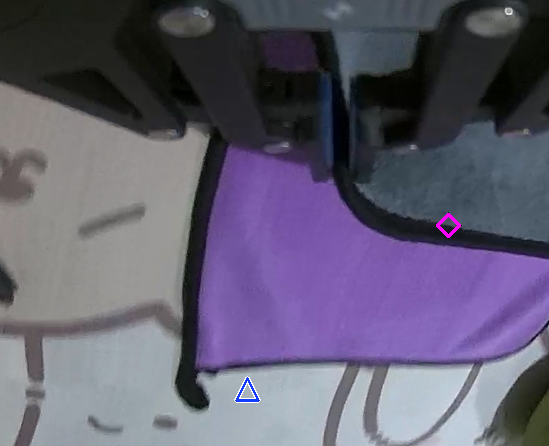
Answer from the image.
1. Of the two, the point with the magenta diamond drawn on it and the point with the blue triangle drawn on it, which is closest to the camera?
the point with the magenta diamond drawn on it
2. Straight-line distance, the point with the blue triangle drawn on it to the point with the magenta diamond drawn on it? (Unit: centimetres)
around 21.4cm
